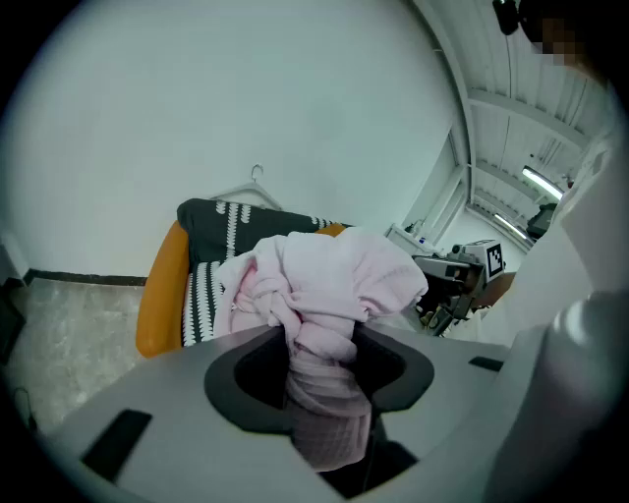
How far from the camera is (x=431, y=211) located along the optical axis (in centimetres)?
223.8

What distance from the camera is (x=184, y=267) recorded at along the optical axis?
0.504m

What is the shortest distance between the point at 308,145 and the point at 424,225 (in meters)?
1.609

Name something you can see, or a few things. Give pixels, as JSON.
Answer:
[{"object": "cloth", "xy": [323, 286]}]

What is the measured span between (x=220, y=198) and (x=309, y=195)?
49.7cm

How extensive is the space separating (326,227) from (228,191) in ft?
2.047

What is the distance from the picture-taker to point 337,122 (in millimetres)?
666

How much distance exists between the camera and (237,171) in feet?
2.032

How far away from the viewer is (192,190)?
556 mm

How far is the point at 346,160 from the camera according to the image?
83.6 centimetres

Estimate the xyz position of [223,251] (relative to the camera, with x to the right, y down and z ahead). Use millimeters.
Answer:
(-466, 7, 706)

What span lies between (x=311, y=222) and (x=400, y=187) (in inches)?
37.83

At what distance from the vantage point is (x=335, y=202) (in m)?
0.995

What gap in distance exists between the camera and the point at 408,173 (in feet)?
3.752

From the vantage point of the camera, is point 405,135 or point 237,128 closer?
point 237,128

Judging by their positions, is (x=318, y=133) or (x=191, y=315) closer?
(x=191, y=315)

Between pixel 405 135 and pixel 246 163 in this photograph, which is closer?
pixel 246 163

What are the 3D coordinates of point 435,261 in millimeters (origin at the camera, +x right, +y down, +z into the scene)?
(201, 18, 203)
